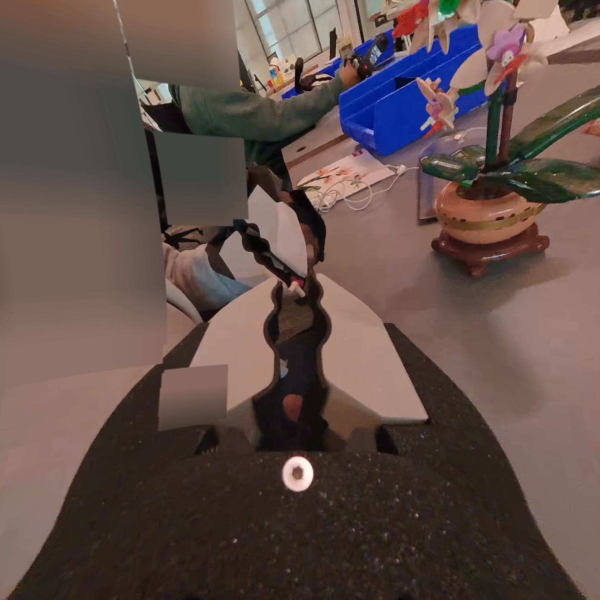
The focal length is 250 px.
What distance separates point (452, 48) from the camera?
57.2 centimetres
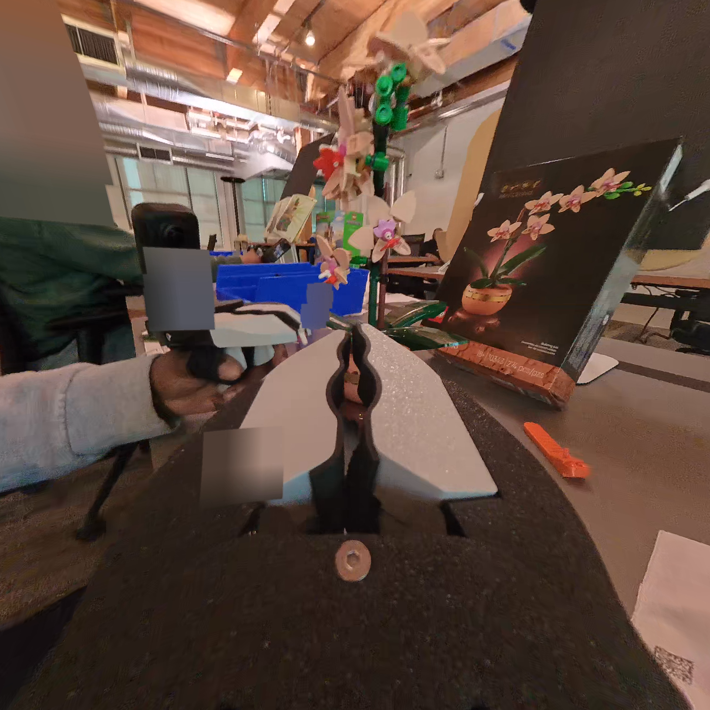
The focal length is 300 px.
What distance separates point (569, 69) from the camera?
40.2 centimetres
